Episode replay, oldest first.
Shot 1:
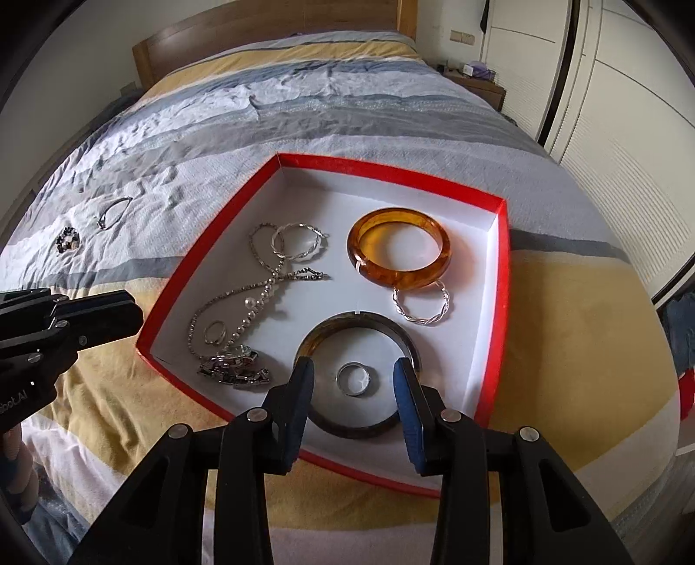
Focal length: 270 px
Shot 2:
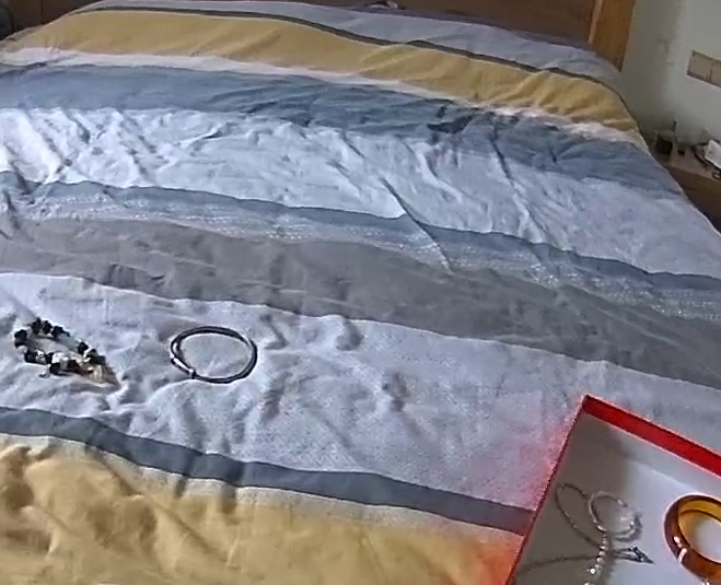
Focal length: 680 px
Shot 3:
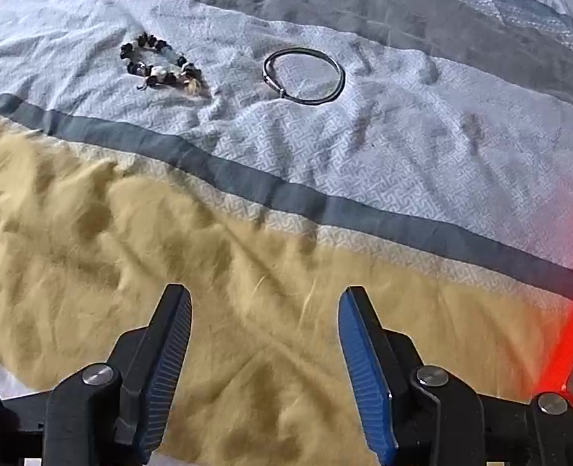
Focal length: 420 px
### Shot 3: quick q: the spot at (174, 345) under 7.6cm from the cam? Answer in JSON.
{"value": false}

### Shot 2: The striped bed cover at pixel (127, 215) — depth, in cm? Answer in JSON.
{"value_cm": 73.2}

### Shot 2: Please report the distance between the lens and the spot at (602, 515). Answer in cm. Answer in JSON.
{"value_cm": 43.8}

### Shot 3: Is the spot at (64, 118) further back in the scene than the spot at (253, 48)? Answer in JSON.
{"value": false}

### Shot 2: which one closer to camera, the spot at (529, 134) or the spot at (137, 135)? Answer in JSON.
{"value": "spot at (137, 135)"}

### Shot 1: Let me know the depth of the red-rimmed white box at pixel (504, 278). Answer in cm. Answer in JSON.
{"value_cm": 14.4}

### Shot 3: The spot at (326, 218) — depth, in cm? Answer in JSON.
{"value_cm": 26.6}

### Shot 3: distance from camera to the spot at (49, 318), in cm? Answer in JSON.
{"value_cm": 21.0}

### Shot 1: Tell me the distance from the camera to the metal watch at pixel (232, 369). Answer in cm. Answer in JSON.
{"value_cm": 15.1}

